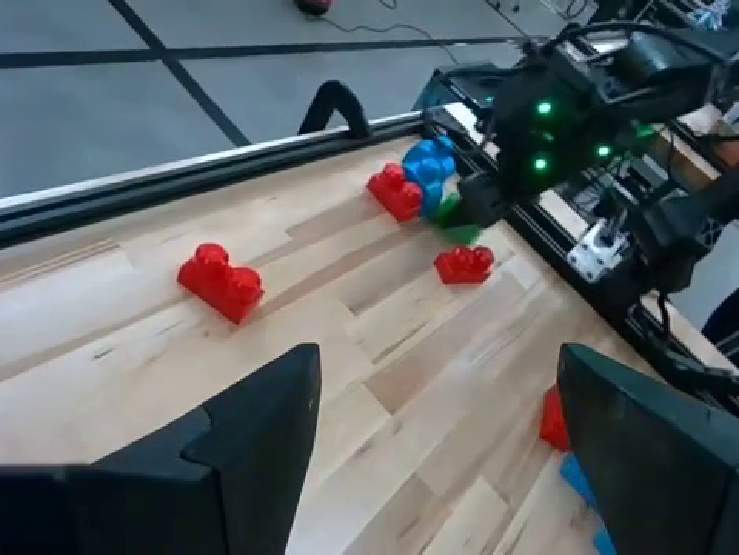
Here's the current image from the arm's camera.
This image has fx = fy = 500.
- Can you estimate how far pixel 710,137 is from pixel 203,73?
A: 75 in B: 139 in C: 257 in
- A: 75 in
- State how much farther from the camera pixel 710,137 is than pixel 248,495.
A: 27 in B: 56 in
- B: 56 in
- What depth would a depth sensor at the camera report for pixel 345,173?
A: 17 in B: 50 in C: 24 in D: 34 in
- C: 24 in
